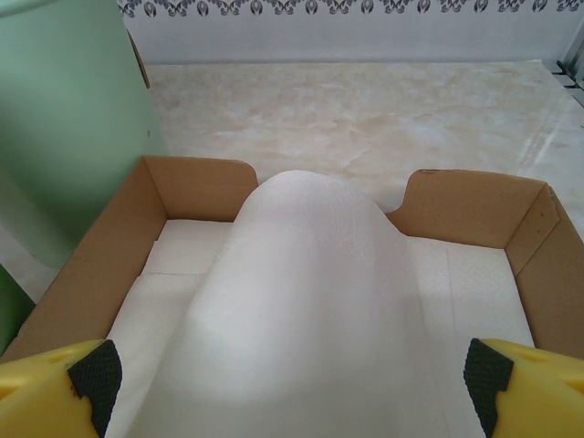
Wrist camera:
end effector to the cardboard tray located at (99, 255) axial:
3.1 in
sideways offset of the cardboard tray located at (99, 255) from fingertips:
Left 3.6 in
